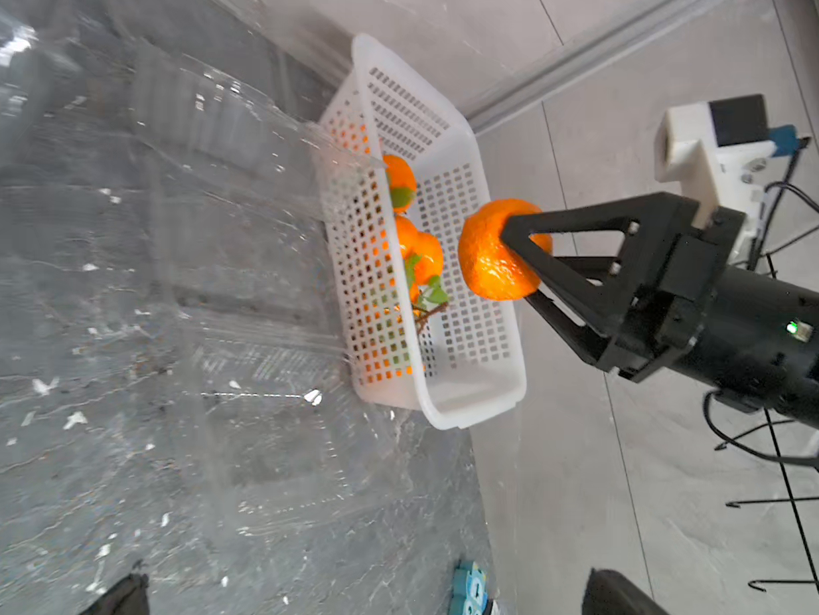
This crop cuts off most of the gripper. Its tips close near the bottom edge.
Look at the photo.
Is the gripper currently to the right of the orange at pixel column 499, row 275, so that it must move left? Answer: nope
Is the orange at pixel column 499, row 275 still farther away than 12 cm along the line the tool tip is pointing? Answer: yep
